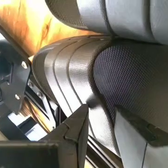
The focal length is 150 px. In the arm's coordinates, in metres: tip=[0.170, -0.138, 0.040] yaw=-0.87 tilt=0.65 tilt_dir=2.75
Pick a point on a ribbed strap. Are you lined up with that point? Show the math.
Ribbed strap: pixel (75, 65)
Spot straight below the gripper: (103, 111)
Error right in the picture ≈ -0.026 m
Error up in the picture ≈ 0.028 m
Picture right, in the arm's axes = (cos(yaw), sin(yaw)) = (cos(-0.87), sin(-0.87)) = (0.645, -0.764)
Picture up, in the arm's axes = (-sin(yaw), cos(yaw)) = (0.764, 0.645)
Move = error right × picture right + error up × picture up = -0.026 × (0.645, -0.764) + 0.028 × (0.764, 0.645) = (0.005, 0.038) m
Target = tip + move = (0.170, -0.138) + (0.005, 0.038) = (0.175, -0.100) m
Length of the move = √(0.005² + 0.038²) = 0.038 m
Lined up (within 0.02 m)? 0.038 ≥ 0.02, so no
